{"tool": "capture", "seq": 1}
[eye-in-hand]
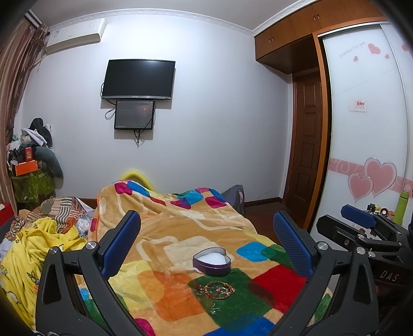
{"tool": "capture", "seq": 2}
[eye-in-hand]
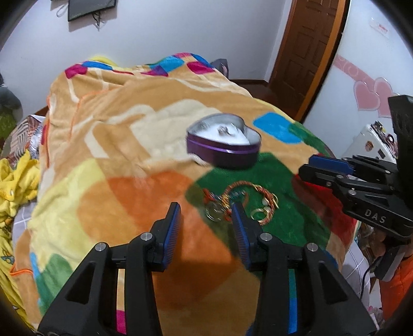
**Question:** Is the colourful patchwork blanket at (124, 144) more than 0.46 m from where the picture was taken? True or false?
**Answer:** False

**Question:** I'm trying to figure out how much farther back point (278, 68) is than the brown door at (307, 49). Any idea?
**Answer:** By about 0.49 m.

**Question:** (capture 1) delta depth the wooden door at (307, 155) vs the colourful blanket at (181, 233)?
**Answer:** About 1.28 m.

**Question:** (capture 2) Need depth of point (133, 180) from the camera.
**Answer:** 0.16 m or so.

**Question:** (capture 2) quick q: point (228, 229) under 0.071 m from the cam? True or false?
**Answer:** False

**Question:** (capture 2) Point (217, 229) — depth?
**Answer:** The depth is 0.15 m.

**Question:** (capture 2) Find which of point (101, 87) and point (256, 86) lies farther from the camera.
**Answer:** Point (256, 86) is deeper.

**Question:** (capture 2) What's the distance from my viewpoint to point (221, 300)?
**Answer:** The depth is 0.09 m.

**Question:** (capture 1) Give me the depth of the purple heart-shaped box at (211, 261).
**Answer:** Its depth is about 0.36 m.

